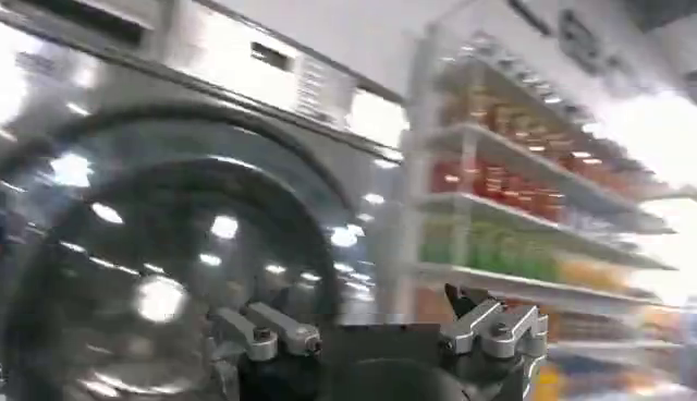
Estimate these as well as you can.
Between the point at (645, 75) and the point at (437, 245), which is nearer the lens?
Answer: point at (437, 245)
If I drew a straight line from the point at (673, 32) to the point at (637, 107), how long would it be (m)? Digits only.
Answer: 0.82
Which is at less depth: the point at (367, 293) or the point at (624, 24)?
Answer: point at (367, 293)
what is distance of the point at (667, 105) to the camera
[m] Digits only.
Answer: 3.75
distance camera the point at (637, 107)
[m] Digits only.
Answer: 3.37
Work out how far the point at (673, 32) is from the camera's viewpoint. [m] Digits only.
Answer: 3.42
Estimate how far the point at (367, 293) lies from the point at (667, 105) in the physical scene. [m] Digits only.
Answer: 4.67
